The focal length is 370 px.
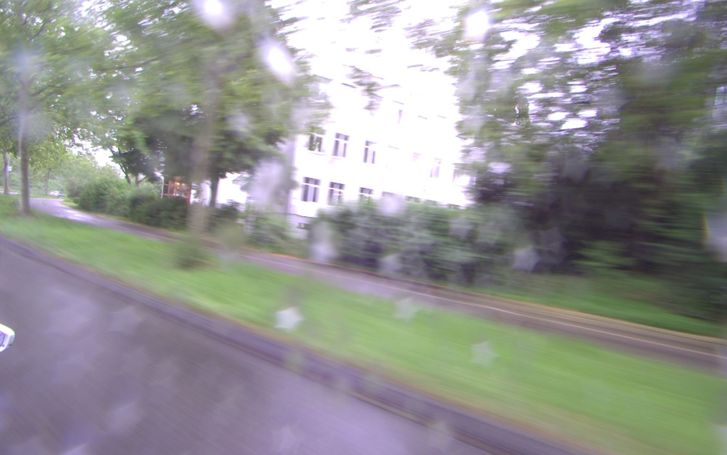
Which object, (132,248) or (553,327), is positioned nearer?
(553,327)

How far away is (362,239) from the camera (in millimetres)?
13485

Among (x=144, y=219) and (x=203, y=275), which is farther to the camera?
(x=144, y=219)

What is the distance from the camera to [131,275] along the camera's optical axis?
7.10 m

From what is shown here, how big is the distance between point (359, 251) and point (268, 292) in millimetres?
6781

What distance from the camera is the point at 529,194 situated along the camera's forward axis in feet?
37.4

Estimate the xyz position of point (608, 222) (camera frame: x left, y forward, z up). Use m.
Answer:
(-8.06, 12.36, 0.49)

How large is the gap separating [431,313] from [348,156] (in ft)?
83.5

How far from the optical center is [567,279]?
12577mm

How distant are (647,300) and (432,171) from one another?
107 ft

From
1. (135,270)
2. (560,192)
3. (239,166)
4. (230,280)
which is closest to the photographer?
(230,280)

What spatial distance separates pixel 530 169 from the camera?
11.4m

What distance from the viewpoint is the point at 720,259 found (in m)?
8.75

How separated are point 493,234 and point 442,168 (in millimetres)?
25627

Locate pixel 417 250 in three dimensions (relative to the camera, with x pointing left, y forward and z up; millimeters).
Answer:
(-1708, 12138, -381)

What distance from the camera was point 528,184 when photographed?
11.3 metres

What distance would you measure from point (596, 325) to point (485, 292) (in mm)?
3160

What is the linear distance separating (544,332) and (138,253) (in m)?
9.74

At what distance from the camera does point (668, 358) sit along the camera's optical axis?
5585 millimetres

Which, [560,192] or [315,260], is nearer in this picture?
[560,192]

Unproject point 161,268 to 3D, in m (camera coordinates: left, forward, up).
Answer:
(4.54, 8.32, -0.66)

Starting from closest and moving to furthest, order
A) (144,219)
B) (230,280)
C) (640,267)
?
(230,280)
(640,267)
(144,219)

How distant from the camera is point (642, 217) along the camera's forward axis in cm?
1454
